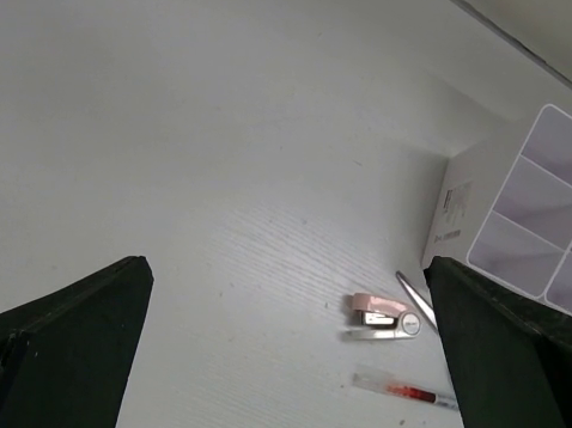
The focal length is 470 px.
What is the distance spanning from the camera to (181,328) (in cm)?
38.5

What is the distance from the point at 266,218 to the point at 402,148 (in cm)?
17.7

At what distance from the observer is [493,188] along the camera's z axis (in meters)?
0.412

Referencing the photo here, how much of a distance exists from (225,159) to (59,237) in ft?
0.498

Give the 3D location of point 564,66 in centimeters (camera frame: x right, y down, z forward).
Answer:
(39.0, -20.7, 63.4)

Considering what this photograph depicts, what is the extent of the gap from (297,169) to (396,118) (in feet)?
0.452

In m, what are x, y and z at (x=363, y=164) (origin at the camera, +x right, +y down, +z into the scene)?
(0.080, -0.051, 0.480)

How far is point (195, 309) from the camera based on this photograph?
0.392 metres

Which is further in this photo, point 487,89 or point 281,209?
point 487,89

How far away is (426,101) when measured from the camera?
0.529 m

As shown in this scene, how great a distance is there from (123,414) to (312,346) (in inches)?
6.39

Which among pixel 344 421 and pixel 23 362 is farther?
pixel 344 421

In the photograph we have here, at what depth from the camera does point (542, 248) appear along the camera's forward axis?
433 millimetres

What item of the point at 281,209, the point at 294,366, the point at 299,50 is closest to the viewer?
the point at 294,366

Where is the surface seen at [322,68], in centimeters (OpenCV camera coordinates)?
(3.9, -15.3, 49.0)

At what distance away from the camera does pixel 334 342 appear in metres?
0.425

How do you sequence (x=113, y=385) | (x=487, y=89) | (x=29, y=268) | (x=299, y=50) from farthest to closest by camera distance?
(x=487, y=89) > (x=299, y=50) > (x=29, y=268) > (x=113, y=385)

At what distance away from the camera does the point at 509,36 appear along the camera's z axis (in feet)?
2.005

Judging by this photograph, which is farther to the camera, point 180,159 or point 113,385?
point 180,159

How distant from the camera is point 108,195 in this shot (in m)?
0.390

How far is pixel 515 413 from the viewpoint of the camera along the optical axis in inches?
3.45

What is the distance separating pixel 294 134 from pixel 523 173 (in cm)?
21.8

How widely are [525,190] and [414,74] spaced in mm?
185
